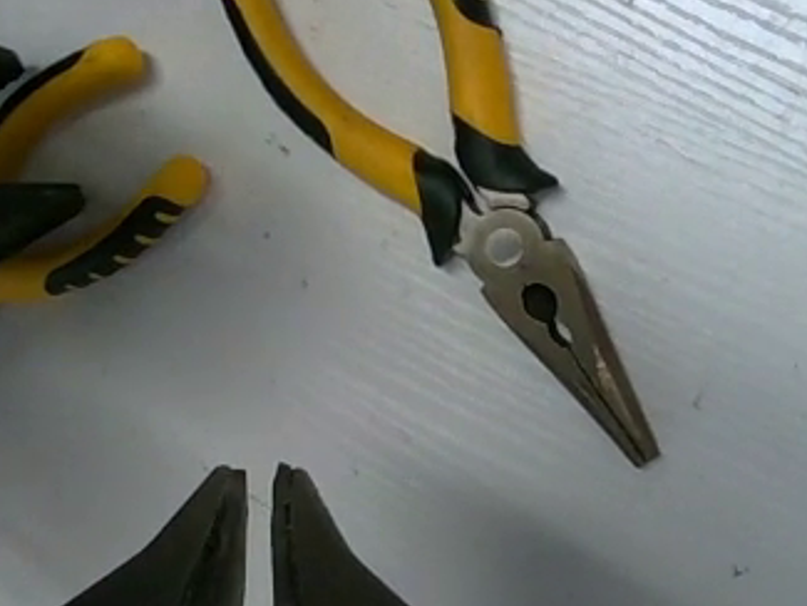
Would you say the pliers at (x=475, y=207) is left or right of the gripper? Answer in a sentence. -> Aligning the TCP with the pliers at (x=475, y=207) requires a shift to the right.
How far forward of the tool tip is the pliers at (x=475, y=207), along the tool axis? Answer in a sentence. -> Only counting the approach direction, the pliers at (x=475, y=207) is forward of the fingertip plane by 9.7 cm.
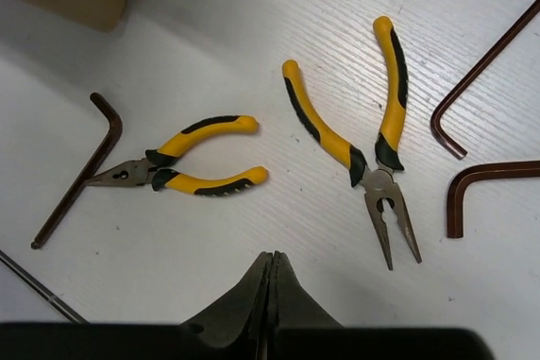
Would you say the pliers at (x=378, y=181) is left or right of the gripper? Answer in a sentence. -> Aligning the TCP with the pliers at (x=378, y=181) requires a shift to the right.
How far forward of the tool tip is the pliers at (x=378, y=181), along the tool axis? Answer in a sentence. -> Only counting the approach direction, the pliers at (x=378, y=181) is forward of the fingertip plane by 9.3 cm.
